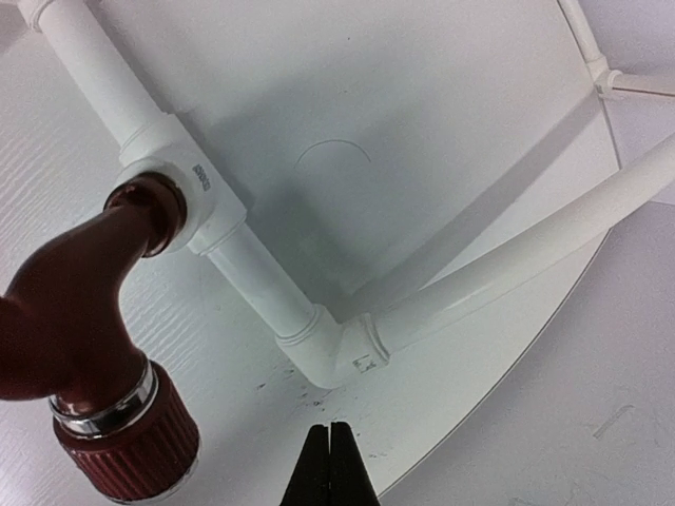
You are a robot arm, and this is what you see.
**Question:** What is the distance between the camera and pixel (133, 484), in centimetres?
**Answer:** It's about 6.6 centimetres away.

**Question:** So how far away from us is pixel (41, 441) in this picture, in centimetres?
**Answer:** I'd estimate 16.4 centimetres.

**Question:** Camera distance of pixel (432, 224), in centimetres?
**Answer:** The depth is 23.8 centimetres.

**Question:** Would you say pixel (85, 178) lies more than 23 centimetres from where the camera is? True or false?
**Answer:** False

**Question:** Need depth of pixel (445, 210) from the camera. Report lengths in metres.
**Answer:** The depth is 0.240 metres.

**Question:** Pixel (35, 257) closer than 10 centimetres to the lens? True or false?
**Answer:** True

